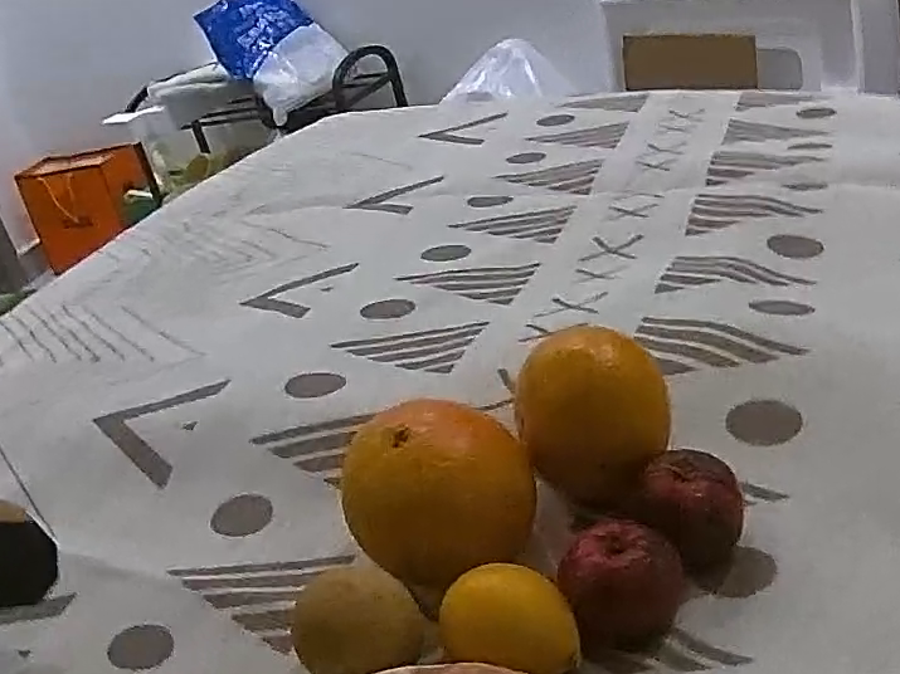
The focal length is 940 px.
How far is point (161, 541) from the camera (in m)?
0.25
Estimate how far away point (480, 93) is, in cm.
153.4
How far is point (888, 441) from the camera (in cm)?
19.8
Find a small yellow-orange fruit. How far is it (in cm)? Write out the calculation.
Pixel: (506, 621)
Edge pixels: (441, 603), (578, 633)
Apparent size = sqrt((578 - 441)^2 + (633 - 603)^2) = 140 px
Real size: about 2.6 cm
Distance = focal length * real size / apparent size = 940 * 2.6 / 140 = 17.5 cm
